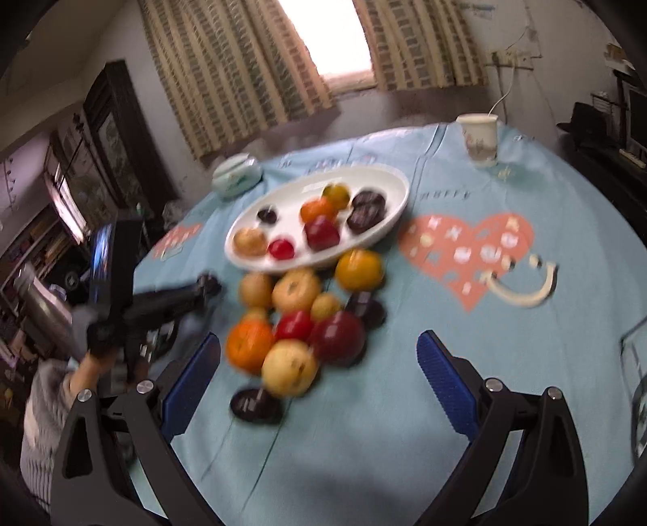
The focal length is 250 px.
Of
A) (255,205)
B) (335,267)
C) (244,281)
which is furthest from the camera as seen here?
(255,205)

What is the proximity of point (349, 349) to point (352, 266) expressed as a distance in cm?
7.7

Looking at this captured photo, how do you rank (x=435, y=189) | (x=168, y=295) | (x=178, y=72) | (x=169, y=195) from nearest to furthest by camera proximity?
(x=168, y=295) → (x=435, y=189) → (x=178, y=72) → (x=169, y=195)

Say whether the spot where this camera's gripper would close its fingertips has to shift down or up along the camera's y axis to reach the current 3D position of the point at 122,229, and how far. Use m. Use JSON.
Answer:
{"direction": "up", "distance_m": 0.065}

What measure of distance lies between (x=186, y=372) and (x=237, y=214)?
451mm

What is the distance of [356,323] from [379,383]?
0.047 metres

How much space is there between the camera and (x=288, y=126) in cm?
110.0

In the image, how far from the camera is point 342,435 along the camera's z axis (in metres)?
0.133

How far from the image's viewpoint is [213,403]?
17.7 cm

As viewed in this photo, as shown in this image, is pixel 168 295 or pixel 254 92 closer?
pixel 168 295

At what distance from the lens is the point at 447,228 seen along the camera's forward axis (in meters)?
0.250

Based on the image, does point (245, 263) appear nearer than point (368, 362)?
No

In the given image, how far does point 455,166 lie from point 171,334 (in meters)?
0.491

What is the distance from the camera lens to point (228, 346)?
0.183m

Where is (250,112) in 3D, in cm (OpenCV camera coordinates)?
(-32.4, -70.7, 97.2)

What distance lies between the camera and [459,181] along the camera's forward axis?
31.4 cm

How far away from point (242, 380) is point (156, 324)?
8.7cm

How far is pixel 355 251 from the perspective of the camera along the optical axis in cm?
22.1

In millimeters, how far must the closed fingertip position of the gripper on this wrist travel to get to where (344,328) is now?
36

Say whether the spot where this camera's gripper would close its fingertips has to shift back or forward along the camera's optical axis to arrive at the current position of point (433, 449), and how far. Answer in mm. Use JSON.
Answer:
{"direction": "back", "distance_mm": 24}

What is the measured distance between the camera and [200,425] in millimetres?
160

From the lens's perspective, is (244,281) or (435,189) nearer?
(244,281)

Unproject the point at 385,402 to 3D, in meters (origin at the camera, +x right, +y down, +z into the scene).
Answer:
(0.043, 0.091, 0.142)

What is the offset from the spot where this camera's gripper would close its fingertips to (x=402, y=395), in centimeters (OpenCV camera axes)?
(5.3, 5.0, 1.2)

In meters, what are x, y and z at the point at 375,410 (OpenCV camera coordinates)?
(0.036, 0.096, 0.140)

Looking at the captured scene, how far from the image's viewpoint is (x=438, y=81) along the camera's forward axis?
2.118 ft

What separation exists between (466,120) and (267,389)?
17.25 inches
